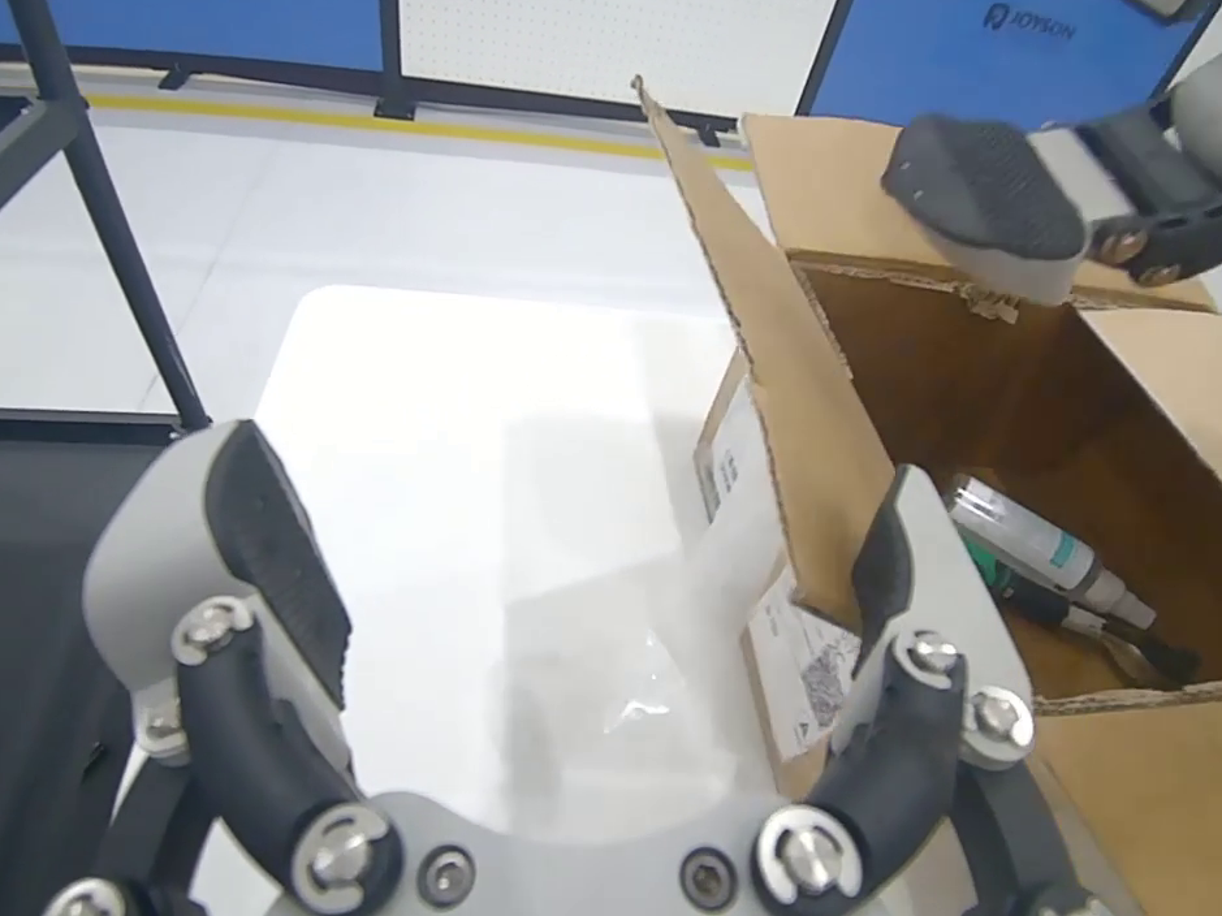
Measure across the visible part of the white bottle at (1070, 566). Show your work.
Physical size ≈ 14.2 cm
Edge pixels: (952, 496), (1155, 617)
Apparent size = √((1155 − 952)² + (617 − 496)²) = 236 px
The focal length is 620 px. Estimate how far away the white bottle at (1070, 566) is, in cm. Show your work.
Depth = focal length × physical size / apparent size = 620 × 14.2 / 236 = 37.3 cm
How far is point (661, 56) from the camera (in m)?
2.177
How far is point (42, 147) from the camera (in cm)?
40.0
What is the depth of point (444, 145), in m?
2.097
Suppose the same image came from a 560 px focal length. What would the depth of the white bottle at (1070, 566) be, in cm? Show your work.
Depth = focal length × physical size / apparent size = 560 × 14.2 / 236 = 33.7 cm
